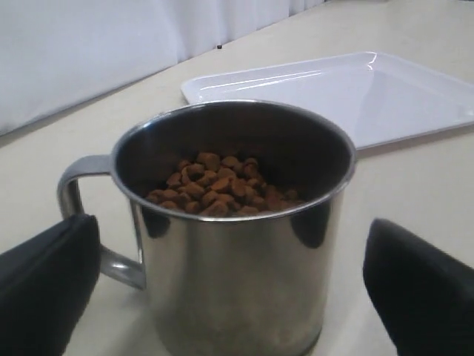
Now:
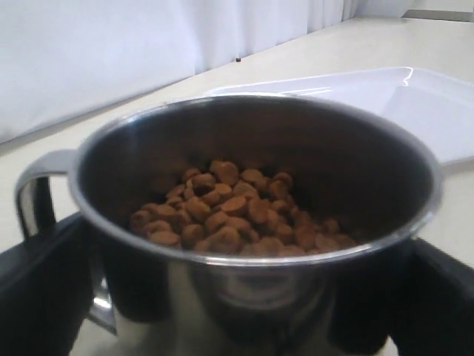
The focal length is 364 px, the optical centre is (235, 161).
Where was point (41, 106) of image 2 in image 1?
[37, 100]
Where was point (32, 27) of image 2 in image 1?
[24, 29]
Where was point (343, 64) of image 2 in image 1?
[317, 49]
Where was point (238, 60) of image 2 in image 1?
[219, 47]
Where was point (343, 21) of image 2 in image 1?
[325, 1]
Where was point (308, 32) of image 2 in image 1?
[290, 14]
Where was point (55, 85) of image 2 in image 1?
[48, 81]
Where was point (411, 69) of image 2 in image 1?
[375, 54]
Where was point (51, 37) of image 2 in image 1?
[42, 37]
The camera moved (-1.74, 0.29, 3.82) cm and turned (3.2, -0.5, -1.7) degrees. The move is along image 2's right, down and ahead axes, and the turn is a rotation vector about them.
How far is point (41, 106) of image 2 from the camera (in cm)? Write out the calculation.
In image 1: (37, 100)
Lens distortion: small
Without the rotation = (37, 100) rotated by (-3.2, 0.5, 1.7) degrees = (44, 115)
Parallax in y = 115 - 106 = 9 px, too small to triangulate
Depth ≈ 29.1 cm
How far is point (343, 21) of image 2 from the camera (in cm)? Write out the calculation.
In image 1: (325, 1)
Lens distortion: small
Without the rotation = (325, 1) rotated by (-3.2, 0.5, 1.7) degrees = (331, 27)
Parallax in x = 331 - 343 = -12 px
Pixels from centre = 331 - 235 = 96 px
Depth = (focal length · move right - pixels from centre · move ahead) / parallax = (364 · (-1.74) - 96 · 3.82) / (-12) = (-633.36 - 366.72) / (-12) = -1000.08 / (-12) = 83.3 cm
